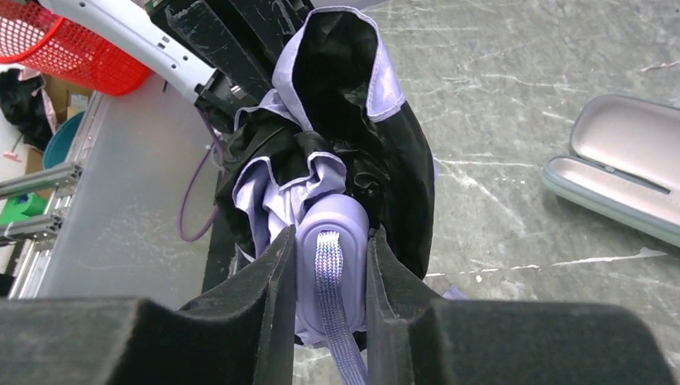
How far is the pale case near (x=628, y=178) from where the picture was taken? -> 37.6 centimetres
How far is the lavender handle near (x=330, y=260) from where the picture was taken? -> 12.2 centimetres
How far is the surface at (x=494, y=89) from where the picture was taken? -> 49.1 centimetres
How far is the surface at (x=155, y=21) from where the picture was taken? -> 17.9 centimetres
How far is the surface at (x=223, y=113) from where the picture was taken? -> 48.9 centimetres
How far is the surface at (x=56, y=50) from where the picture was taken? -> 67.1 centimetres
